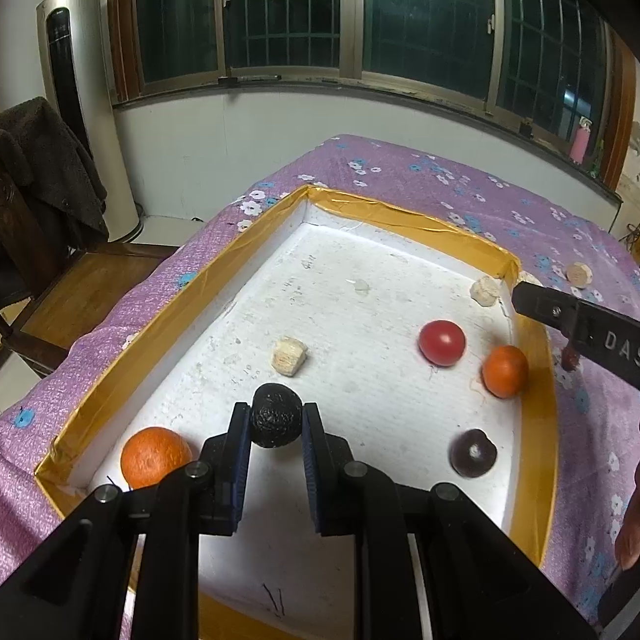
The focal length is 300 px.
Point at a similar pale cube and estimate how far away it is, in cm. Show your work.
Position in the image: (288, 352)
Edges: (279, 373), (296, 339)
Size in pixels = √((296 − 279)² + (373 − 339)²) = 38 px
Physical size ≈ 2.1 cm
Depth = focal length × physical size ÷ size in pixels = 300 × 2.1 ÷ 38 = 16.6 cm
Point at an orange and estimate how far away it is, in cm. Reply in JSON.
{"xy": [154, 452], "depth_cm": 11.4}
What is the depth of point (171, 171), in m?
1.493
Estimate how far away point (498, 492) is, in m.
0.119
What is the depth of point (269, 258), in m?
0.244
